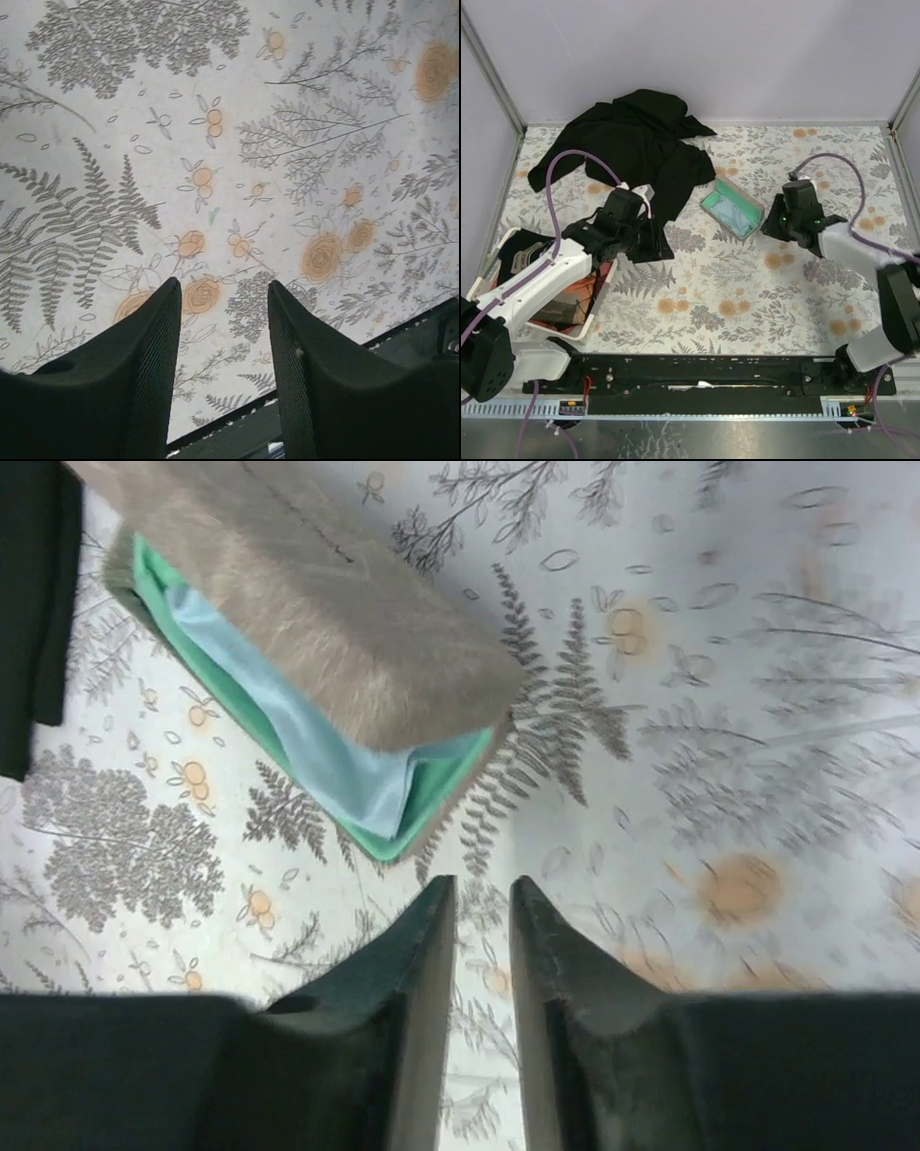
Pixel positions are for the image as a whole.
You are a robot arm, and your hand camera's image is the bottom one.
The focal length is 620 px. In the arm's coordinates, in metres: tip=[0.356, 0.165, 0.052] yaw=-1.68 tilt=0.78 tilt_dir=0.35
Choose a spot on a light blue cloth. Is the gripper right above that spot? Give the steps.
Light blue cloth: pixel (301, 735)
Spot straight below the gripper: (554, 839)
Gap right in the image ≈ -0.080 m
Gap up in the image ≈ 0.032 m
Image right, in the arm's axes = (cos(yaw), sin(yaw)) = (cos(-1.68), sin(-1.68)) = (-0.109, -0.994)
Image up, in the arm's axes = (-sin(yaw), cos(yaw)) = (0.994, -0.109)
Move = gap right * image right + gap up * image up = -0.080 * (-0.109, -0.994) + 0.032 * (0.994, -0.109) = (0.041, 0.076) m
Target = tip + move = (0.356, 0.165) + (0.041, 0.076) = (0.397, 0.241) m
Length of the move = sqrt(0.041^2 + 0.076^2) = 0.086 m
Lined up (within 0.02 m)? 0.086 >= 0.02, so no
